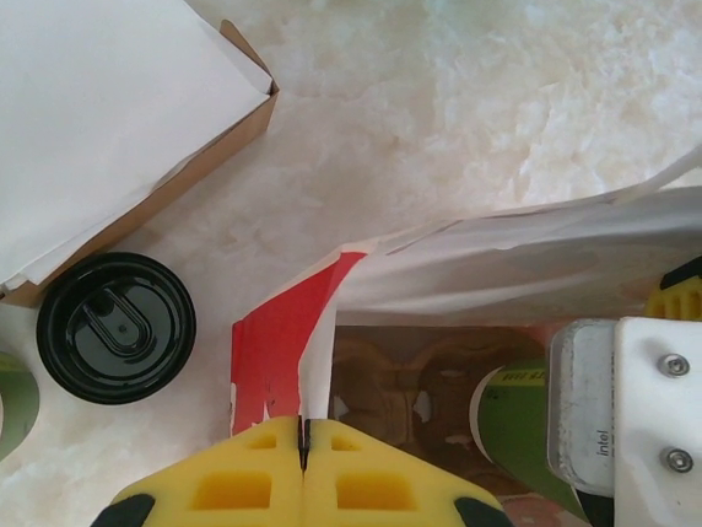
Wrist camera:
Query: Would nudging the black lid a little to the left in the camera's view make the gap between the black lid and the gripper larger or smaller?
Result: larger
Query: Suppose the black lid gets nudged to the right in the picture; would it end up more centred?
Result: yes
